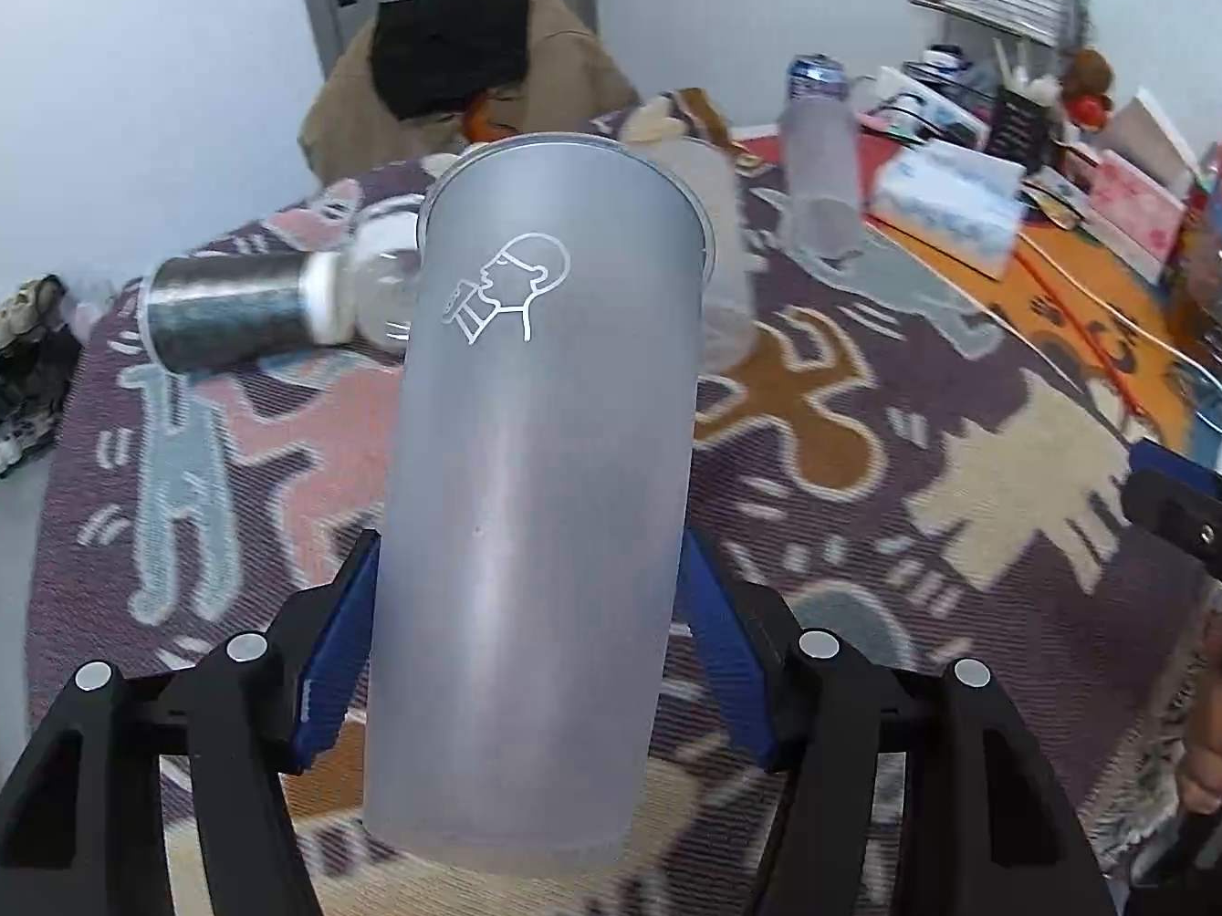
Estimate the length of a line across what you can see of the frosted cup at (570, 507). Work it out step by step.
Real size ≈ 5.9 cm
Opposite edges: (388, 487), (684, 520)
Size in the image = √((684 − 388)² + (520 − 487)²) = 298 px
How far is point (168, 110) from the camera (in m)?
1.203
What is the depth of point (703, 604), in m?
0.096
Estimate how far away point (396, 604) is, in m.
0.095
